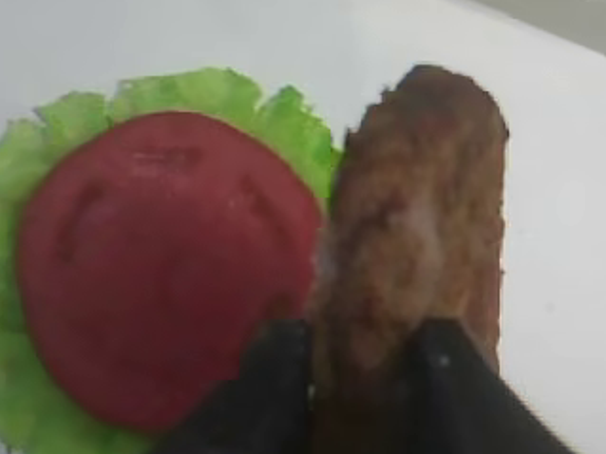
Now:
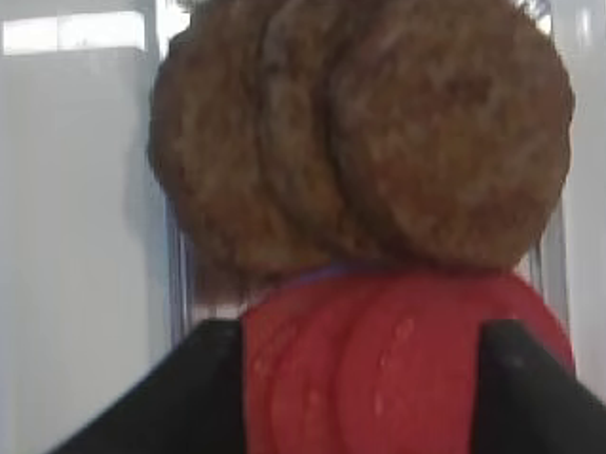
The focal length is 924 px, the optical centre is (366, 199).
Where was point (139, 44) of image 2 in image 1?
out of view
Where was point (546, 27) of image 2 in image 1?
out of view
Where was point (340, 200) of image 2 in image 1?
out of view
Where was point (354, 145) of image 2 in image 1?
out of view
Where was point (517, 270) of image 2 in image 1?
out of view
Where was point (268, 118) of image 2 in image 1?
out of view
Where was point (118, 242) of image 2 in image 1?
out of view
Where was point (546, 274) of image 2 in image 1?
out of view
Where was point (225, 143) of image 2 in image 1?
out of view
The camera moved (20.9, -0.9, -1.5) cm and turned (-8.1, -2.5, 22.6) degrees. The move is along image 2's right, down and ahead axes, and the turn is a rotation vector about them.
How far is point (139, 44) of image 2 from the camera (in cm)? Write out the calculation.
In image 1: out of view, so can't triangulate
Depth ≈ 30.2 cm
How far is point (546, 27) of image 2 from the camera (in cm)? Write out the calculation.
In image 1: out of view, so can't triangulate
Depth ≈ 30.4 cm
